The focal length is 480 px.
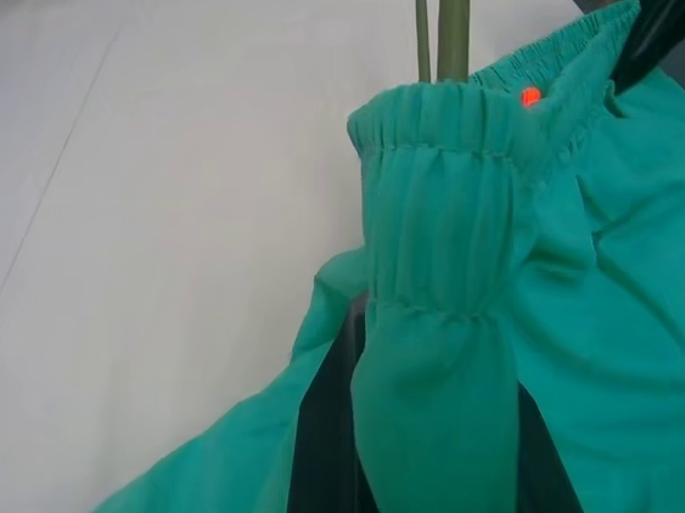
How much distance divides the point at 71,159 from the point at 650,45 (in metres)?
0.35

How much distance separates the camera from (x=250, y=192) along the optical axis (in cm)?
28.2

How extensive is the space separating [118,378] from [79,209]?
0.14 metres

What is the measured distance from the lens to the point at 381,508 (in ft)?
0.19

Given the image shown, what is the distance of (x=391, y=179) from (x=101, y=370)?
0.21 m

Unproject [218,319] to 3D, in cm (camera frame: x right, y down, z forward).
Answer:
(-5.9, 3.0, 23.3)

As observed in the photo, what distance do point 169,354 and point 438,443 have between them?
193 mm

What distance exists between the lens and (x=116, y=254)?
275mm

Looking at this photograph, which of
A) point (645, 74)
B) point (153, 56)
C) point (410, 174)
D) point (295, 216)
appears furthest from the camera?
point (153, 56)

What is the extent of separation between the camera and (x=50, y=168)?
34.5 centimetres

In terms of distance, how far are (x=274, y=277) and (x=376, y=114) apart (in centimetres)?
18.2

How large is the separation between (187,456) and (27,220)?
0.23 m

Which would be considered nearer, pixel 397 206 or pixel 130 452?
pixel 397 206

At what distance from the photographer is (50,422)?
21.8cm

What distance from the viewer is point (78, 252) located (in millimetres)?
283

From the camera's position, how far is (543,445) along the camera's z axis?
0.205 ft

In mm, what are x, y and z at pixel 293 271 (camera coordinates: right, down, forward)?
(-24, 8, 240)

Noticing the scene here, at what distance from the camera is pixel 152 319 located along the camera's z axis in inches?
9.48

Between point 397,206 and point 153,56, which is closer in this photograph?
point 397,206

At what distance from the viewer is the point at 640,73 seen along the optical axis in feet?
0.63

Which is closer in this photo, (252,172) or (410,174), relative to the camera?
(410,174)

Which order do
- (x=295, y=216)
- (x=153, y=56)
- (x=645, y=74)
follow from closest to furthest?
1. (x=645, y=74)
2. (x=295, y=216)
3. (x=153, y=56)

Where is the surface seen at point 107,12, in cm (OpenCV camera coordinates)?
(-24.3, -25.4, 49.9)
